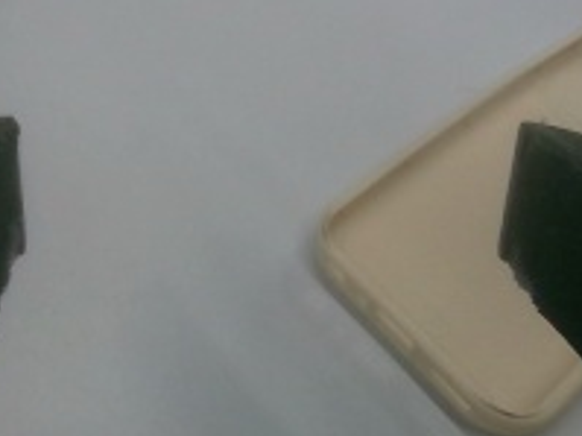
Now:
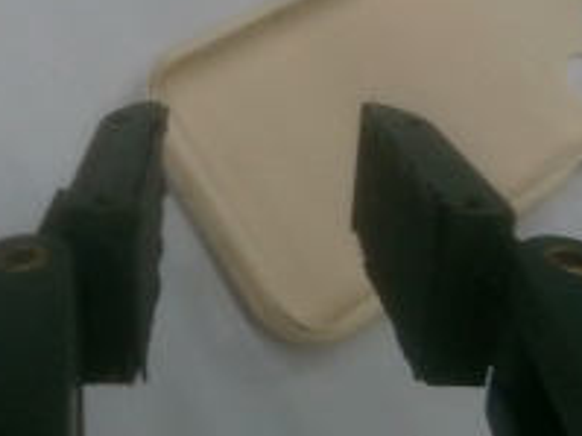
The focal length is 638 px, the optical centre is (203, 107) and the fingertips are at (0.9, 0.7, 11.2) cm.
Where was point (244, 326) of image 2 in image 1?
[453, 428]
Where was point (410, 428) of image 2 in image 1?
out of view
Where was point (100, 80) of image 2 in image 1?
[268, 252]
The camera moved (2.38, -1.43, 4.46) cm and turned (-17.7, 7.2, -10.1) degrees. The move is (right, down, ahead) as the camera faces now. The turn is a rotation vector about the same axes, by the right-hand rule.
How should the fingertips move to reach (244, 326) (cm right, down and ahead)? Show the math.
Match in image 1: (453, 428)
Lens distortion: small
Corrected for the turn = (453, 428) rotated by (17.7, -7.2, 10.1) degrees = (309, 229)
Shift in y = 229 - 326 = -97 px
Pixels from centre = 229 - 107 = 122 px
Depth = (focal length · move down - pixels from centre · move ahead) / shift = (638 · (-1.43) - 122 · 4.46) / (-97) = (-912.34 - 544.12) / (-97) = -1456.46 / (-97) = 15.0 cm
Right of the camera = (x - centre x) · depth / focal length = (244 - 203) · 15.0 / 638 = 1.0 cm
Down from the camera = (y - centre y) · depth / focal length = (326 - 107) · 15.0 / 638 = 5.1 cm
Offset = (right, down, depth) - fingertips = (1.0, 5.1, 15.0) - (0.9, 0.7, 11.2) = (0.1, 4.4, 3.8) cm
Is that point where the fingertips would close? no
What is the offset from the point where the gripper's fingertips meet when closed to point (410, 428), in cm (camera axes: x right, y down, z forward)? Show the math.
Match in image 1: out of view, so can't triangulate
Depth ≈ 14.6 cm
Right of the camera = (x - centre x) · depth / focal length = (410 - 203) · 14.6 / 638 = 4.7 cm
Down from the camera = (y - centre y) · depth / focal length = (428 - 107) · 14.6 / 638 = 7.3 cm
Offset = (right, down, depth) - fingertips = (4.7, 7.3, 14.6) - (0.9, 0.7, 11.2) = (3.8, 6.6, 3.4) cm
Is that point where the fingertips would close? no
